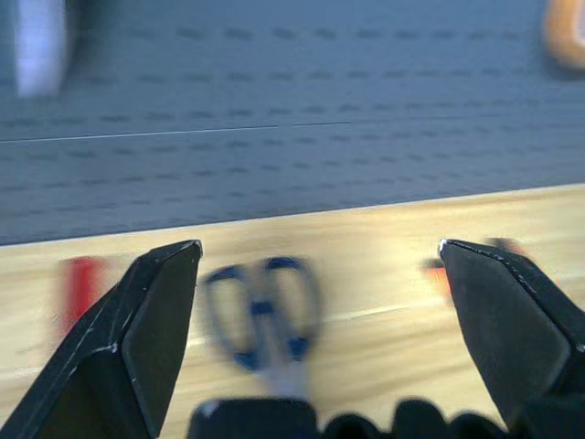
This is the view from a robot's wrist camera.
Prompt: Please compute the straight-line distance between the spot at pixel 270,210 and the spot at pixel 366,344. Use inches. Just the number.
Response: 6.7

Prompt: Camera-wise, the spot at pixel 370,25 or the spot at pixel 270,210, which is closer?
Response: spot at pixel 370,25

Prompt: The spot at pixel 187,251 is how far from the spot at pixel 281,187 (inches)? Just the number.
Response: 11.0

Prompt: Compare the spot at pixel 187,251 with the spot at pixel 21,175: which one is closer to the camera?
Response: spot at pixel 187,251

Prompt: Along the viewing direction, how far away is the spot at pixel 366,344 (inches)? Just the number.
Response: 11.9

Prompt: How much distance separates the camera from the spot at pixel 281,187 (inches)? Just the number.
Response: 14.6

